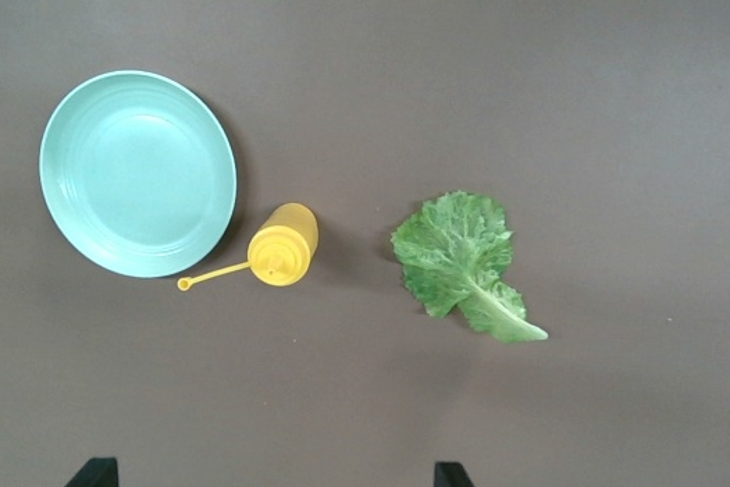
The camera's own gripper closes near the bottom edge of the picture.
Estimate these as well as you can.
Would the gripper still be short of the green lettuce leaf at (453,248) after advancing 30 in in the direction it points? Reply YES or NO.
NO.
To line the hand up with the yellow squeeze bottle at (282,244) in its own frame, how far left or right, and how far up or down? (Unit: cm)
Left by 1.2 cm; up by 5.7 cm.
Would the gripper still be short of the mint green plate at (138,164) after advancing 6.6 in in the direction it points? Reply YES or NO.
YES.
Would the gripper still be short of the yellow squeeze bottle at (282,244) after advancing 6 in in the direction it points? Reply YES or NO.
YES.
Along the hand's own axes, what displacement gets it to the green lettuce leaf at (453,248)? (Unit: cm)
Right by 14.7 cm; up by 4.7 cm; forward by 36.1 cm.
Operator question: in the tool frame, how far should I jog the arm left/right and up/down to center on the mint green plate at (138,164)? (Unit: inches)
Left by 6.4 in; up by 5.1 in.
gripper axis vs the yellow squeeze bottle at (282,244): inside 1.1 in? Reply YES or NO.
NO.
